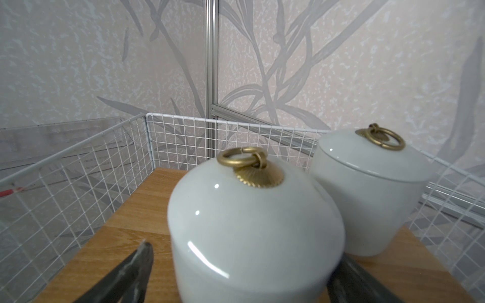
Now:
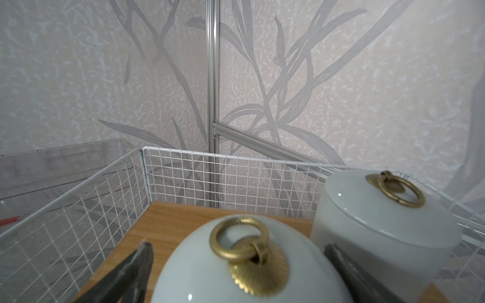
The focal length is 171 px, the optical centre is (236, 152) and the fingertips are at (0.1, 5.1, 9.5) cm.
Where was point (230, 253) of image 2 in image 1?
[236, 161]
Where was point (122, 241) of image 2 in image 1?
[129, 198]
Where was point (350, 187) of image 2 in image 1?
[342, 140]
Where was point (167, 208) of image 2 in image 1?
[170, 173]
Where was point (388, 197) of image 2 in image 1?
[374, 143]
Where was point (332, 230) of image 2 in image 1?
[326, 180]
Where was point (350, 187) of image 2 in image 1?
[342, 141]
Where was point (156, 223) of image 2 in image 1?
[161, 185]
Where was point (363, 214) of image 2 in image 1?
[353, 159]
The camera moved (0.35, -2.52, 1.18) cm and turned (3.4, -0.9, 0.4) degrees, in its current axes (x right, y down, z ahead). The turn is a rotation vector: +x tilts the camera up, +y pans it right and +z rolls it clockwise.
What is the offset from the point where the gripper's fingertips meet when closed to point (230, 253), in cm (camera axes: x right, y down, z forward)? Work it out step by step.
Same point in image 1: (236, 161)
Lens distortion: small
Corrected for the turn = (236, 161) rotated by (-3.4, 0.9, -0.4) degrees = (239, 171)
Disparity in y = 171 - 253 = -82 px
Pixels from centre = 171 - 152 = 19 px
Depth = (focal length * move down - pixels from centre * move ahead) / disparity = (171 * (-2.52) - 19 * 1.18) / (-82) = (-430.92 - 22.42) / (-82) = -453.34 / (-82) = 5.5 cm
Right of the camera: about -0.2 cm
Down from the camera: about 3.0 cm
From the fingertips = (right, down, depth) - fingertips = (-0.2, 3.0, 5.5) - (0.1, 5.1, 9.5) = (-0.3, -2.1, -4.0) cm
Between the fingers? no
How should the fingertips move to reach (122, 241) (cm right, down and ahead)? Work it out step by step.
Same point in image 1: (129, 198)
Lens distortion: small, but non-square pixels can throw off triangulation
Estimated depth: about 16.8 cm
Right of the camera: about -11.3 cm
Down from the camera: about 8.1 cm
From the fingertips = (right, down, depth) - fingertips = (-11.3, 8.1, 16.8) - (0.1, 5.1, 9.5) = (-11.4, 3.0, 7.3) cm
Between the fingers? no
